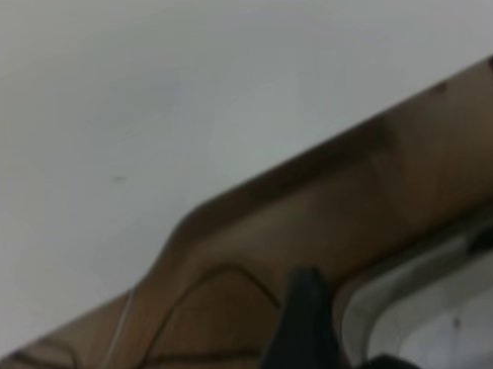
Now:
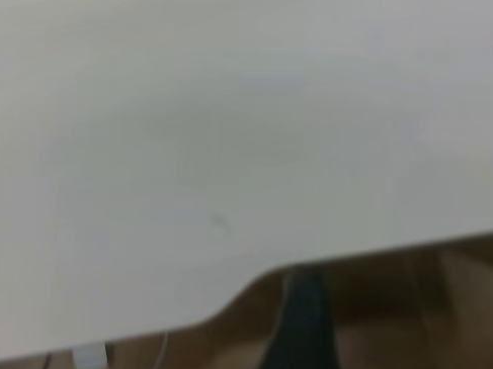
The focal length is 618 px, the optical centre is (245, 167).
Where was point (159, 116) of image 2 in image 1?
[2, 86]
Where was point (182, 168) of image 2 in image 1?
[47, 137]
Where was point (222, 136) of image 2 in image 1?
[80, 90]
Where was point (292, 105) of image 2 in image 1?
[146, 33]
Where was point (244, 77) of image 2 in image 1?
[84, 14]
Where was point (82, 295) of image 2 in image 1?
out of view
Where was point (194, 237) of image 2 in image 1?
[84, 208]
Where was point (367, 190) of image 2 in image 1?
[251, 105]
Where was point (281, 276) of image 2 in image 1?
[187, 221]
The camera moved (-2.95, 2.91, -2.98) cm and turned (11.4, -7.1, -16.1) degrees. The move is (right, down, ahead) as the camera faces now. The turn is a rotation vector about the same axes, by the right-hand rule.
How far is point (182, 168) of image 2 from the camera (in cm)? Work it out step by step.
Same point in image 1: (47, 137)
Lens distortion: small
Corrected for the turn = (47, 137) rotated by (-11.4, 7.1, 16.1) degrees = (126, 216)
Shift in x = 126 - 182 = -56 px
Pixels from centre = 126 - 245 = -119 px
Depth = (focal length * move right - pixels from centre * move ahead) / shift = (618 * (-2.95) - (-119) * (-2.98)) / (-56) = (-1823.1 - 354.62) / (-56) = -2177.72 / (-56) = 38.9 cm
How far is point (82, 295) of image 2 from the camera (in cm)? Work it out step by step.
Same point in image 1: out of view, so can't triangulate
Depth ~ 36.9 cm
